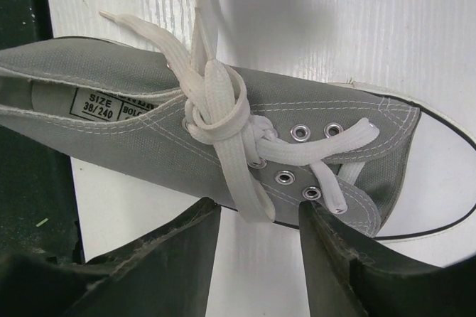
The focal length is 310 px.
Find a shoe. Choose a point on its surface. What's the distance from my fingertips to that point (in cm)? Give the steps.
Where the fingertips would meet: pixel (257, 207), depth ≈ 14.9 cm
Shoe: pixel (259, 140), depth ≈ 12.6 cm
Ahead = object depth - fingertip depth = 12.6 - 14.9 = -2.3 cm
Right of the fingertips ≈ 0.1 cm
Down from the fingertips ≈ -3.0 cm
Distance = √(ahead² + right² + down²) = √((-2.3)² + 0.1² + (-3.0)²) = 3.8 cm
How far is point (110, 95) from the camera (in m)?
0.13
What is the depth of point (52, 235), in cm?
19.8
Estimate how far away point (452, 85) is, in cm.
18.5
